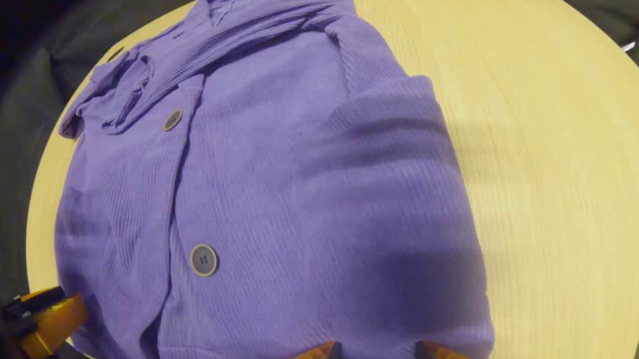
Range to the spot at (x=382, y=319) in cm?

11.1 cm

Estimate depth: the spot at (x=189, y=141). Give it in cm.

19.7 cm

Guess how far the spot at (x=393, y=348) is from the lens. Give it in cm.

10.5 cm

